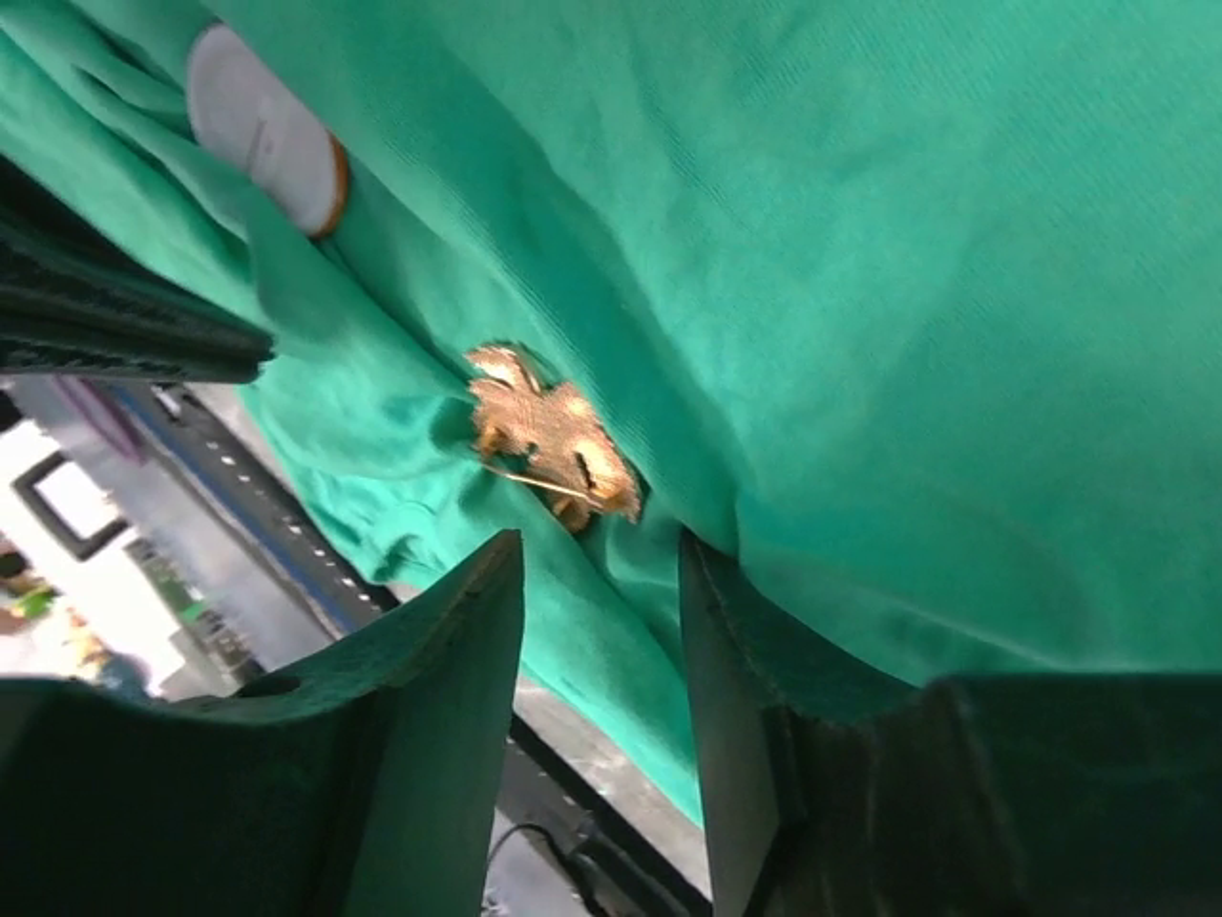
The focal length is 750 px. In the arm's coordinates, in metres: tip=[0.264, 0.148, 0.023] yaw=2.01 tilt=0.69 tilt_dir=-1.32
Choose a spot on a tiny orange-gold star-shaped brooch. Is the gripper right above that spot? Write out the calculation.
Tiny orange-gold star-shaped brooch: at (531, 421)
Where the gripper would land: (610, 537)
Offset right in the picture ≈ -0.022 m
Offset up in the picture ≈ 0.016 m
Picture right, in the arm's axes = (cos(yaw), sin(yaw)) = (cos(2.01), sin(2.01)) = (-0.425, 0.905)
Picture up, in the arm's axes = (-sin(yaw), cos(yaw)) = (-0.905, -0.425)
Move = offset right × picture right + offset up × picture up = -0.022 × (-0.425, 0.905) + 0.016 × (-0.905, -0.425) = (-0.005, -0.027) m
Target = tip + move = (0.264, 0.148) + (-0.005, -0.027) = (0.259, 0.121) m
Length of the move = √((-0.005)² + (-0.027)²) = 0.027 m
Lined up (within 0.02 m)? 0.027 ≥ 0.02, so no
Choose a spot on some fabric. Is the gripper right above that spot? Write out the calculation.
Fabric: at (867, 266)
Where the gripper would land: (610, 537)
Offset right in the picture ≈ 0.038 m
Offset up in the picture ≈ 0.071 m
Picture right, in the arm's axes = (cos(yaw), sin(yaw)) = (cos(2.01), sin(2.01)) = (-0.425, 0.905)
Picture up, in the arm's axes = (-sin(yaw), cos(yaw)) = (-0.905, -0.425)
Move = offset right × picture right + offset up × picture up = 0.038 × (-0.425, 0.905) + 0.071 × (-0.905, -0.425) = (-0.080, 0.004) m
Target = tip + move = (0.264, 0.148) + (-0.080, 0.004) = (0.184, 0.152) m
Length of the move = √((-0.080)² + 0.004²) = 0.080 m
Lined up (within 0.02 m)? 0.080 ≥ 0.02, so no
